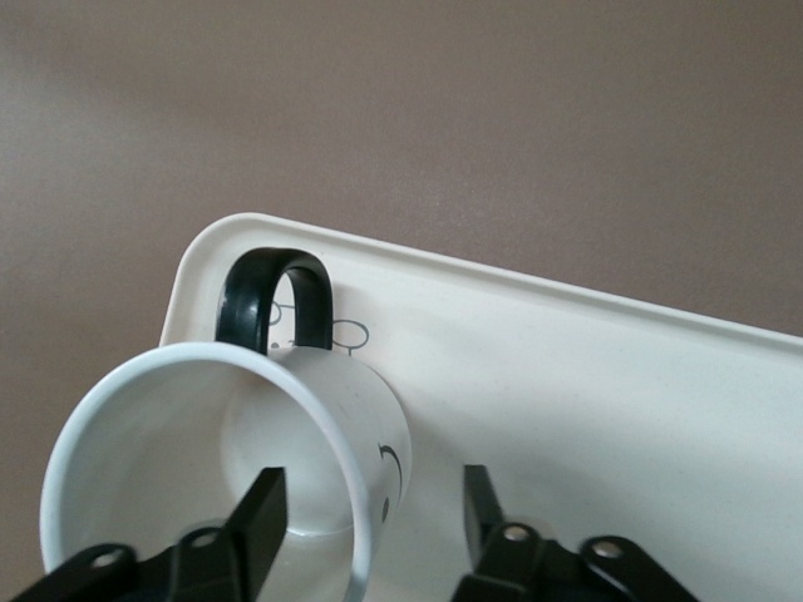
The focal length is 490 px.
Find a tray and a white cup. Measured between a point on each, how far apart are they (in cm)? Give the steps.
Tray: pixel (636, 420), depth ≈ 18.4 cm
White cup: pixel (171, 438), depth ≈ 17.4 cm
Difference across the image ≈ 17.2 cm
Depth difference = 18.4 - 17.4 = 1.0 cm
Total distance = sqrt(difference across the image^2 + depth difference^2) = sqrt(17.2^2 + 1.0^2) = 17.2 cm
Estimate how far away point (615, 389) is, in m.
0.186
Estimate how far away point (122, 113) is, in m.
0.230
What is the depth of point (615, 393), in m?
0.186
